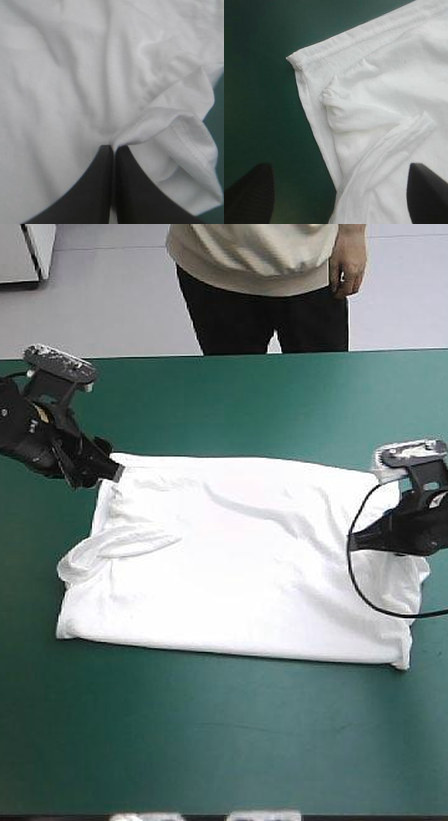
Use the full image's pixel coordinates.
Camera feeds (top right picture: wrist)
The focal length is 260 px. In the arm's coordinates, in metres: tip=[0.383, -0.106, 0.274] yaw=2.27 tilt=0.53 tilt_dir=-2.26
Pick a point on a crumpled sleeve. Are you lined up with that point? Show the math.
Crumpled sleeve: at (384, 147)
Going straight down, the gripper lands at: (358, 164)
Gap right in the image ≈ 0.030 m
Gap up in the image ≈ 0.018 m
Image right, in the arm's axes = (cos(yaw), sin(yaw)) = (cos(2.27), sin(2.27)) = (-0.644, 0.765)
Image up, in the arm's axes = (-sin(yaw), cos(yaw)) = (-0.765, -0.644)
Move = gap right × image right + gap up × image up = 0.030 × (-0.644, 0.765) + 0.018 × (-0.765, -0.644) = (-0.033, 0.011) m
Goal = tip + move = (0.383, -0.106) + (-0.033, 0.011) = (0.350, -0.095) m
Distance to move = √((-0.033)² + 0.011²) = 0.035 m
Lined up (within 0.02 m)? 0.035 ≥ 0.02, so no
